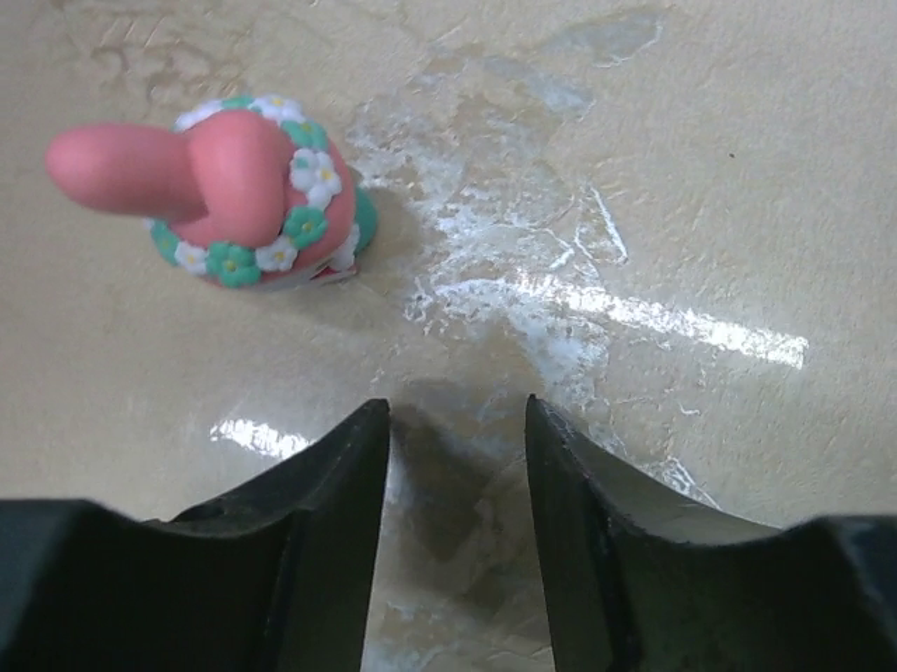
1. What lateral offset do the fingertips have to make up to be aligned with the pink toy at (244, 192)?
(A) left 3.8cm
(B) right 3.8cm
(A) left 3.8cm
